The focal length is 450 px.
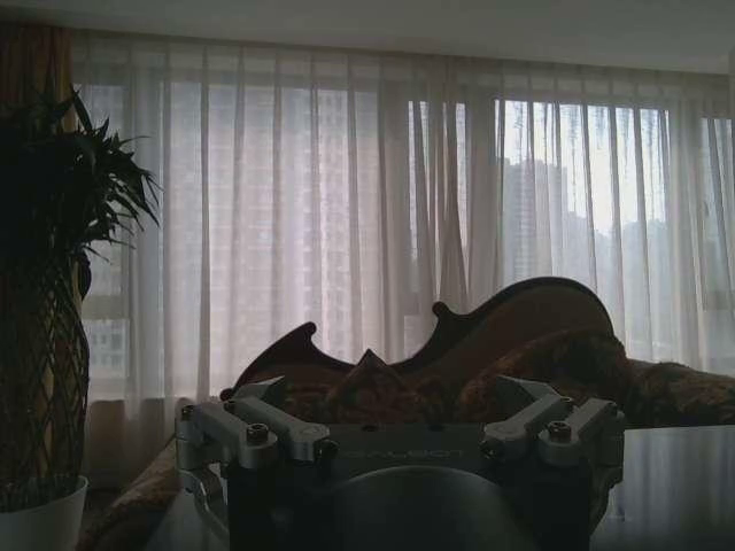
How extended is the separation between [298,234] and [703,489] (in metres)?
2.11

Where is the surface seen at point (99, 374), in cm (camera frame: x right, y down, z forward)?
(-135.3, 48.1, 225.5)

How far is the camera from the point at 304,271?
7.858ft

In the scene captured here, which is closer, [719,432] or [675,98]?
[719,432]

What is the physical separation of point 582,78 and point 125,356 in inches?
118.48

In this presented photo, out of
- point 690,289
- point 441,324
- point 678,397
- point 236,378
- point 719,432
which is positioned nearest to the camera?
point 719,432

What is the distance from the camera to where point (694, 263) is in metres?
2.73

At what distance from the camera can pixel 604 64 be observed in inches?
98.36

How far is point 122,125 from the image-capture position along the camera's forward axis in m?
2.29

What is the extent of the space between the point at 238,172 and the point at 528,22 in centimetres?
157.9

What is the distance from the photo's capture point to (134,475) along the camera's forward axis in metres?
2.19

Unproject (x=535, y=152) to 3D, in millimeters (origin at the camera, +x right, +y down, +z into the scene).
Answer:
(984, -749, 2637)

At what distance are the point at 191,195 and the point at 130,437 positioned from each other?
126.3 cm

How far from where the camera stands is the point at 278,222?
2384 mm

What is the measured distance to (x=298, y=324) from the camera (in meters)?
2.37

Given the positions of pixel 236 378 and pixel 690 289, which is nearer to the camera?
pixel 236 378

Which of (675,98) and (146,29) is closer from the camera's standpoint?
(146,29)

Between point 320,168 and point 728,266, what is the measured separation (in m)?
2.56

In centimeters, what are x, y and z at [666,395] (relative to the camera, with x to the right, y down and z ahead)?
(100.7, 39.1, 150.2)

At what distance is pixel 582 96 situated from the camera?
105.64 inches

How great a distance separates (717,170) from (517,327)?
6.614ft

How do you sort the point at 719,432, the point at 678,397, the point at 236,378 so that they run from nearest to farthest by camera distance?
the point at 719,432 < the point at 678,397 < the point at 236,378

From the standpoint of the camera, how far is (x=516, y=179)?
2.61 m
